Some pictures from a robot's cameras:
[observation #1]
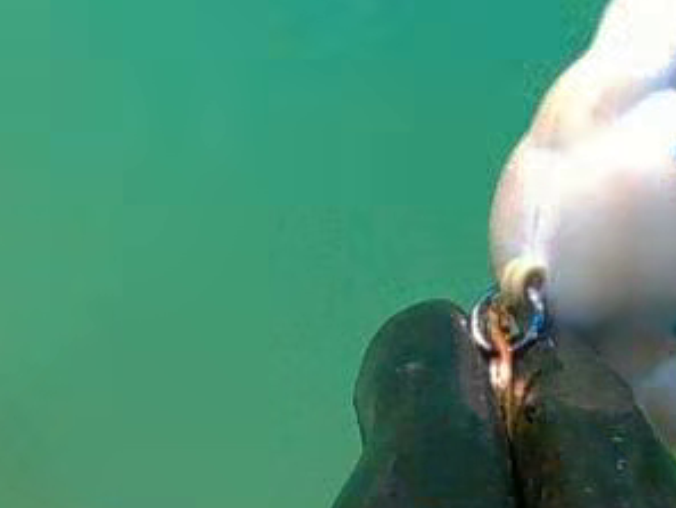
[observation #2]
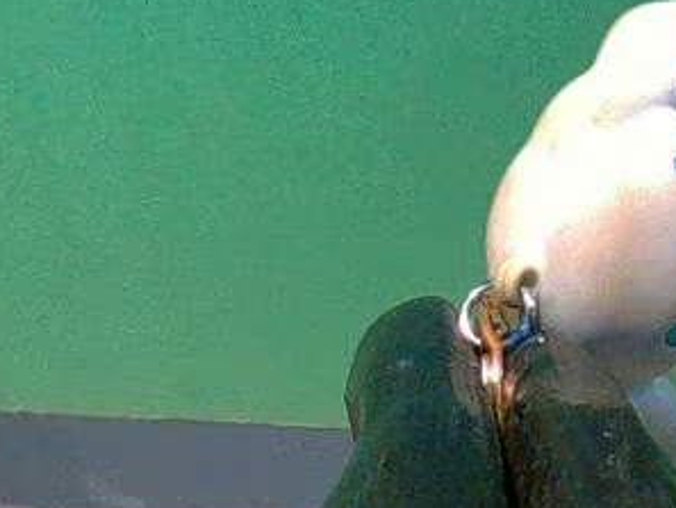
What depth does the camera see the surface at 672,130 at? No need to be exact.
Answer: approximately 4 inches
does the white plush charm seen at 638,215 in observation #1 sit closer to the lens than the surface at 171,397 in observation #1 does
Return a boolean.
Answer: true
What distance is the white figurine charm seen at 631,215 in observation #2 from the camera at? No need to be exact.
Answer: approximately 4 inches
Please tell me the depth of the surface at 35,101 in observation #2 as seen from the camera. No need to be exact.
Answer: approximately 12 inches
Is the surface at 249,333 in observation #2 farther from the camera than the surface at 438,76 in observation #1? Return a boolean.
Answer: true
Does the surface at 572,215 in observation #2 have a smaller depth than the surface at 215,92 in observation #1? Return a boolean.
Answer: true
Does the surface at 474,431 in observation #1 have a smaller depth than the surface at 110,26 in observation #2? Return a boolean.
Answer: true
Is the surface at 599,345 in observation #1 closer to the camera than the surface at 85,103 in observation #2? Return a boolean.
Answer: true
